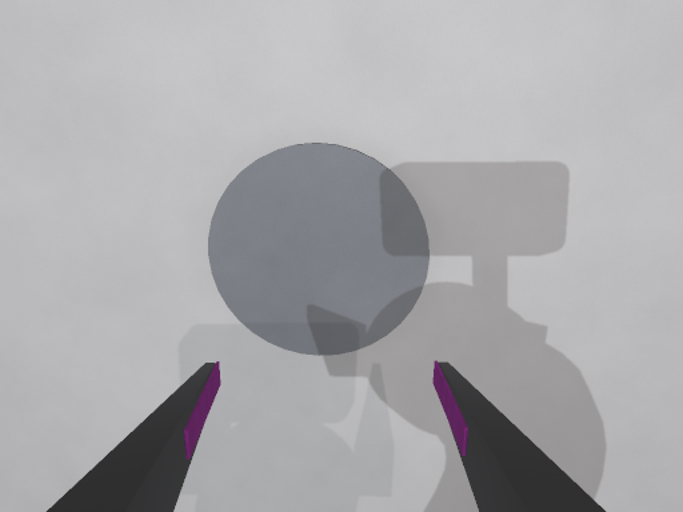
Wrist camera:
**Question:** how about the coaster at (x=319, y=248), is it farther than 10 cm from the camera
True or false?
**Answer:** True.

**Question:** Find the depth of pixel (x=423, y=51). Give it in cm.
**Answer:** 19.0

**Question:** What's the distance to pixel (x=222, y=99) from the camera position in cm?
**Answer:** 20.0

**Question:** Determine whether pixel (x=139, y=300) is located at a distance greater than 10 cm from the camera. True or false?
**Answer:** True.

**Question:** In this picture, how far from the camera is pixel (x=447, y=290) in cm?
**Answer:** 22.1

